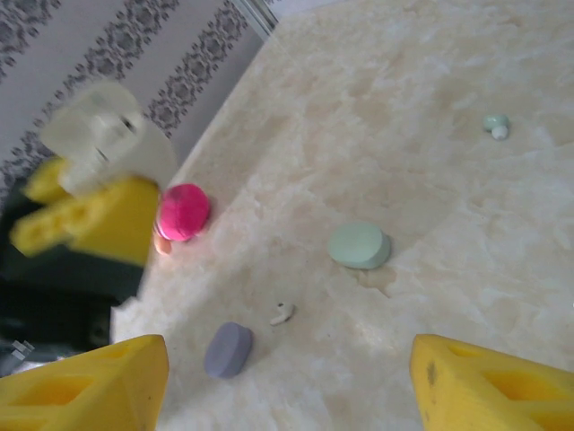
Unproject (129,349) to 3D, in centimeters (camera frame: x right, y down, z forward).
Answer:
(-3.6, 3.0, 8.1)

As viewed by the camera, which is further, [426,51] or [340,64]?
[340,64]

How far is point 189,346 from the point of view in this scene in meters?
0.443

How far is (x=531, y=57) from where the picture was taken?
339 millimetres

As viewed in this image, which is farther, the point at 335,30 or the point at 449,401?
the point at 335,30

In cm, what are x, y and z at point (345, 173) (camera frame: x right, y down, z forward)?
(6.9, -5.4, 41.9)

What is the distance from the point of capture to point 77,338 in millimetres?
173

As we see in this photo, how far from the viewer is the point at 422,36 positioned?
0.451 metres

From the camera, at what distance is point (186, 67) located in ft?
2.379

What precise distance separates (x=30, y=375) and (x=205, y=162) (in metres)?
0.613

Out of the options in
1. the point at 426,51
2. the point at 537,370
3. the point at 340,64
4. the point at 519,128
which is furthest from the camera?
the point at 340,64

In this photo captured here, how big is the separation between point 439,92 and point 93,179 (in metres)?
0.372

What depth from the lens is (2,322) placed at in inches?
6.06

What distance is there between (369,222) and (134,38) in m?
0.581

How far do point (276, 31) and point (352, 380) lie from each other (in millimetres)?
704

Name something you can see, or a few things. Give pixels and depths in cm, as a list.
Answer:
- mint earbud [495,124]: 31.6 cm
- loose white earbud [282,312]: 36.8 cm
- shut mint case [359,245]: 32.8 cm
- shut lilac case [226,348]: 36.6 cm

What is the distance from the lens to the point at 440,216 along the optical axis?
1.047 ft

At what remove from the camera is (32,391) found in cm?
6.6
